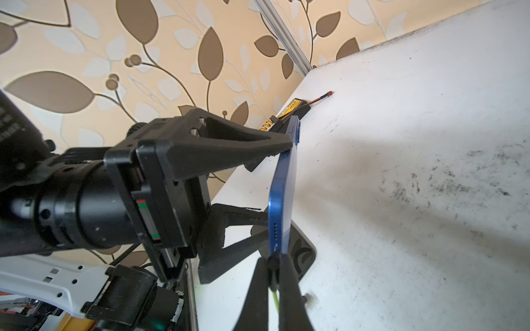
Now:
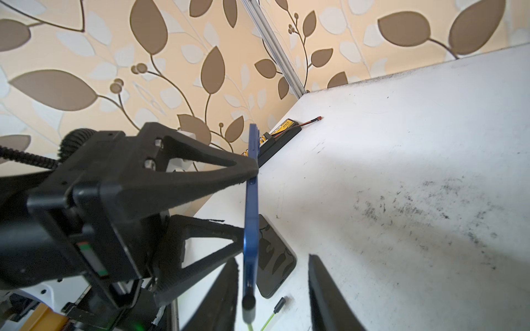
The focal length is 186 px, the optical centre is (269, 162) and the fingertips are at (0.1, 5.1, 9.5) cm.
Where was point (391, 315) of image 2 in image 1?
[440, 318]
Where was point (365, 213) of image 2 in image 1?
[394, 196]
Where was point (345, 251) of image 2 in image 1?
[372, 241]
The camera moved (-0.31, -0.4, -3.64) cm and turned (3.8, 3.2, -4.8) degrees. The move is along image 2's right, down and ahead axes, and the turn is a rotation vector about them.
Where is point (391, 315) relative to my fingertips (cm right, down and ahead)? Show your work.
In image 1: (440, 318)
Lens distortion: small
Without the rotation = (440, 318) rotated by (-3.8, -3.2, 4.8) degrees = (417, 346)
Parallax in y = 346 - 315 = 31 px
Pixels from centre = 346 - 162 = 184 px
Depth = (focal length * move down - pixels from centre * move ahead) / parallax = (186 * (-0.4) - 184 * (-3.64)) / 31 = (-74.4 - (-669.76)) / 31 = 595.36 / 31 = 19.2 cm
Right of the camera ≈ 12.7 cm
Down from the camera ≈ 14.8 cm
Offset = (right, down, depth) - fingertips = (12.7, 14.8, 19.2) - (0.1, 5.1, 9.5) = (12.6, 9.7, 9.7) cm
Is that point where the fingertips would close? no
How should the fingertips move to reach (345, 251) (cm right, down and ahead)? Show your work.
In image 1: (372, 241)
Lens distortion: small
Without the rotation = (372, 241) rotated by (-3.8, -3.2, 4.8) degrees = (354, 262)
Parallax in y = 262 - 251 = 11 px
Pixels from centre = 262 - 162 = 100 px
Depth = (focal length * move down - pixels from centre * move ahead) / parallax = (186 * (-0.4) - 100 * (-3.64)) / 11 = (-74.4 - (-364)) / 11 = 289.6 / 11 = 26.3 cm
Right of the camera ≈ 10.8 cm
Down from the camera ≈ 11.9 cm
Offset = (right, down, depth) - fingertips = (10.8, 11.9, 26.3) - (0.1, 5.1, 9.5) = (10.7, 6.8, 16.8) cm
Is that point where the fingertips would close? no
